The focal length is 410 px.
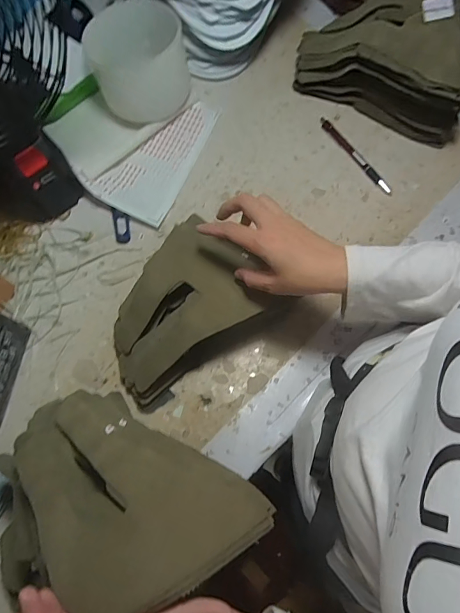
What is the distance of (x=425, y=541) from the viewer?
0.17m

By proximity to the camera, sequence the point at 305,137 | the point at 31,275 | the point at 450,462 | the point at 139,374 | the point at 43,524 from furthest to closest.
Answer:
the point at 305,137 → the point at 31,275 → the point at 139,374 → the point at 43,524 → the point at 450,462

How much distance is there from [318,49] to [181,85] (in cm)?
18.7

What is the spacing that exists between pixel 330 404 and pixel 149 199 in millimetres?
360

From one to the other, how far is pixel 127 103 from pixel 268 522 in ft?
1.76

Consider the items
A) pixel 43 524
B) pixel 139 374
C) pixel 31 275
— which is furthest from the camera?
pixel 31 275

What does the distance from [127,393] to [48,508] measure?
7.27 inches

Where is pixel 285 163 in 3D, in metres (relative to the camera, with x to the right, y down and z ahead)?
(0.076, -0.194, 0.579)

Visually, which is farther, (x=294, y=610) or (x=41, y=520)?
(x=294, y=610)

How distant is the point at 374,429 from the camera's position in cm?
27.7

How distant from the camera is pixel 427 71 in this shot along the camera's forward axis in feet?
1.56

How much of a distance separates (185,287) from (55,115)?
0.34 m

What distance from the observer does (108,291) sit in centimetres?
52.3

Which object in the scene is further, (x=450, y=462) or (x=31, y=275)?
(x=31, y=275)

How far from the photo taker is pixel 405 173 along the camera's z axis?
562 millimetres

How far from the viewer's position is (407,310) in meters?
0.38

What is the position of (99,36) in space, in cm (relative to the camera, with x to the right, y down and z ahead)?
(-18.1, -37.3, 60.5)

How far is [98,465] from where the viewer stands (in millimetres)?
309

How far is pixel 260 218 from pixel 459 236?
300 millimetres

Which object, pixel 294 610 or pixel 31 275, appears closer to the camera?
pixel 31 275

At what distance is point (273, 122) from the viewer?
0.60m

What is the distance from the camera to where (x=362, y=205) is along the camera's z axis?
1.802ft

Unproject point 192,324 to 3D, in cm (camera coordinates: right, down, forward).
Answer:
(-4.1, 2.2, 44.1)
